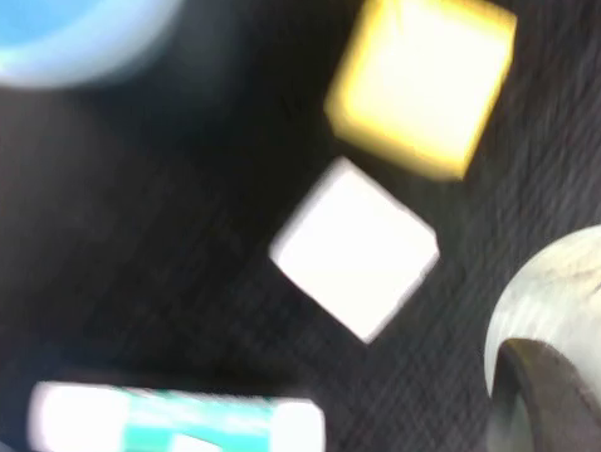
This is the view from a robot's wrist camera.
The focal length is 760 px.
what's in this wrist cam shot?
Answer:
A blurry close-up of a dark textured surface with a white block, a yellow block, a white and teal item at the bottom, a rounded blue object in the top left corner and a pale rounded thing at the right edge.
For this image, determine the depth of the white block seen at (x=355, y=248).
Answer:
222 millimeters
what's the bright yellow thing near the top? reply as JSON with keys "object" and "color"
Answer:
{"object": "block", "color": "yellow"}
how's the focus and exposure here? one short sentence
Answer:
It's soft and blurry, with the brightest surfaces blown out against a dark background.
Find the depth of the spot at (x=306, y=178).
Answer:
247 millimeters
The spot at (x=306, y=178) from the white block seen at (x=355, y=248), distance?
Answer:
36 millimeters
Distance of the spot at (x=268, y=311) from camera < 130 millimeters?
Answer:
No
